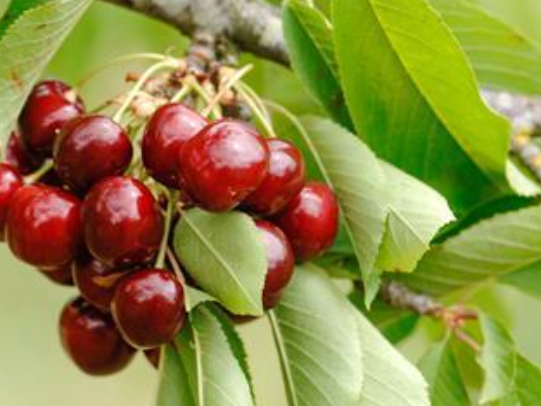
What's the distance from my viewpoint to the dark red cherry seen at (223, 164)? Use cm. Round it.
It's about 44 centimeters away.
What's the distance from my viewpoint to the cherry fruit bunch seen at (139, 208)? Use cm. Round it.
It's about 45 centimeters away.
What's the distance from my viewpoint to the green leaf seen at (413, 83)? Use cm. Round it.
It's about 50 centimeters away.
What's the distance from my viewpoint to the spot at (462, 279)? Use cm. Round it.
It's about 53 centimeters away.
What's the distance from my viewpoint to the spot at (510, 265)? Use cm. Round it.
It's about 53 centimeters away.
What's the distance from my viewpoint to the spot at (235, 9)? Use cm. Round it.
It's about 54 centimeters away.
